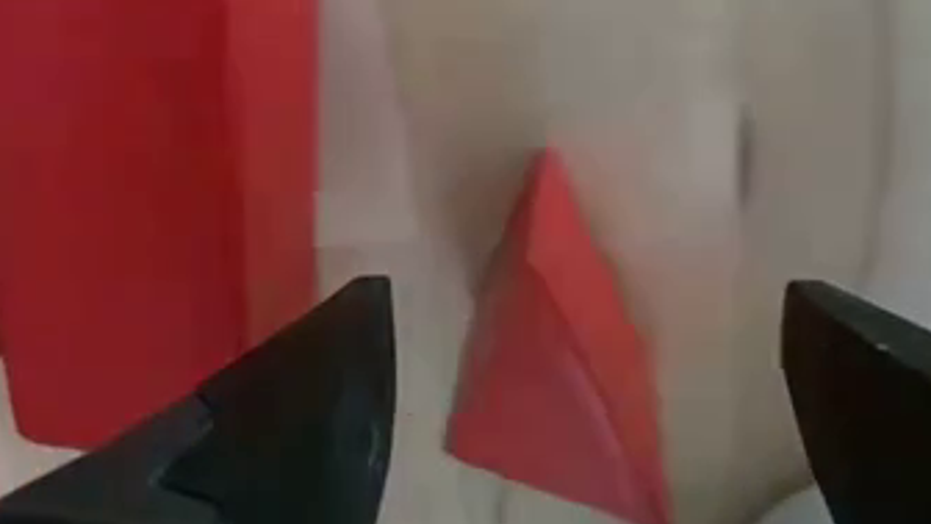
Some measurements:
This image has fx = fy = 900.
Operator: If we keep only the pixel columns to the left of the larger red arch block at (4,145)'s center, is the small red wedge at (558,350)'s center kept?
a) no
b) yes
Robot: a)
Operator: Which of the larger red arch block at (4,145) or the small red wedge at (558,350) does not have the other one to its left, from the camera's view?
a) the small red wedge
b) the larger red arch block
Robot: b)
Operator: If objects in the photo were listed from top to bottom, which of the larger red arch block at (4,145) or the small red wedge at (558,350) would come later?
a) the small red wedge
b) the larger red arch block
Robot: a)
